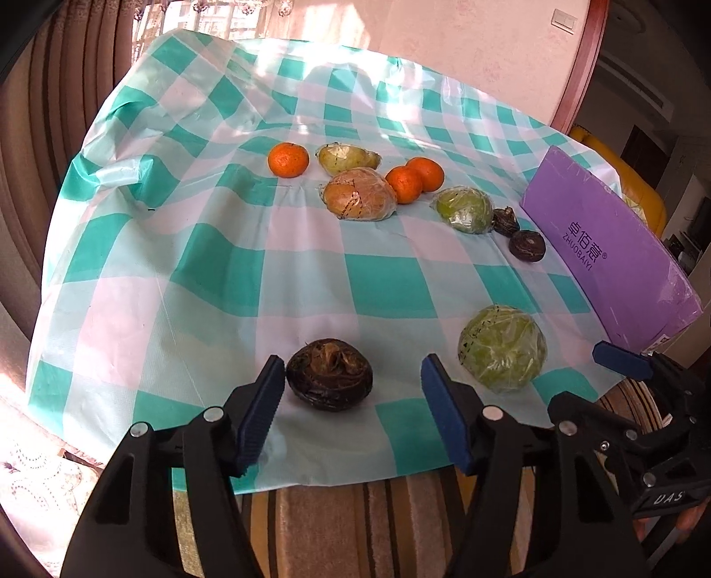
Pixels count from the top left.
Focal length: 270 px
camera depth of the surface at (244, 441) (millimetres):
65
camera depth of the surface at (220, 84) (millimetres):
273
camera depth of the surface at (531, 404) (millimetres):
139
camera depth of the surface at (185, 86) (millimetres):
223
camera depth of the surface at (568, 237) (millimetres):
270
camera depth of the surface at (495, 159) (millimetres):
516
